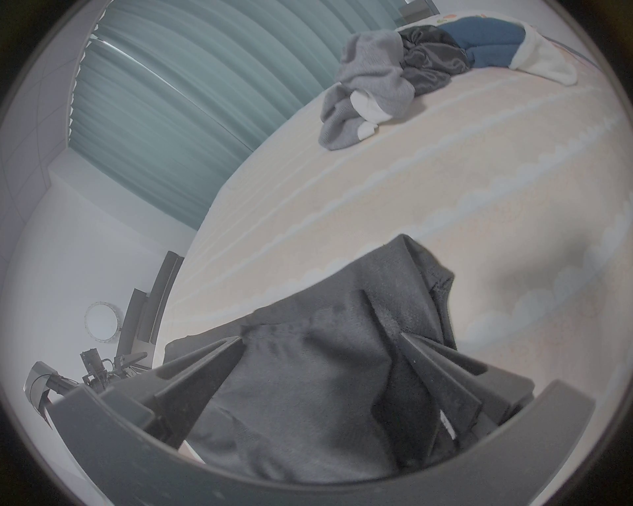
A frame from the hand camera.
Prompt: Which one is farther, camera-wise: the surface at (172, 272) or the surface at (401, 346)?
A. the surface at (401, 346) B. the surface at (172, 272)
Response: B

Prompt: Depth to the surface at (399, 312), please.
A. 5.9 cm B. 9.4 cm C. 14.9 cm D. 23.8 cm
Response: B

Prompt: Which is closer to the camera if you compare the surface at (444, 235) and the surface at (343, 247)?
A. the surface at (444, 235) B. the surface at (343, 247)
Response: A

Prompt: Next: the surface at (286, 271) or the surface at (332, 271), which is closer to the camera?
A. the surface at (332, 271) B. the surface at (286, 271)
Response: A

